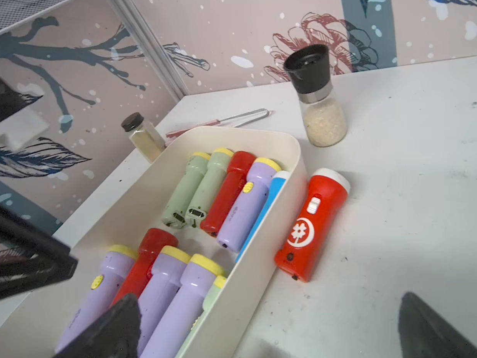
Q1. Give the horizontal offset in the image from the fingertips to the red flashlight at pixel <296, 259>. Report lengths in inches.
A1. Right by 1.0 inches

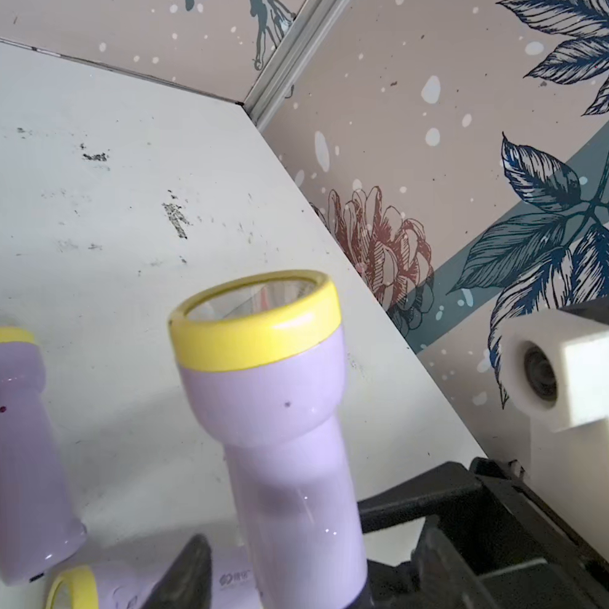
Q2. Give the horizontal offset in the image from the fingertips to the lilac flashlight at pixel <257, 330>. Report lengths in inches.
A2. Left by 0.5 inches

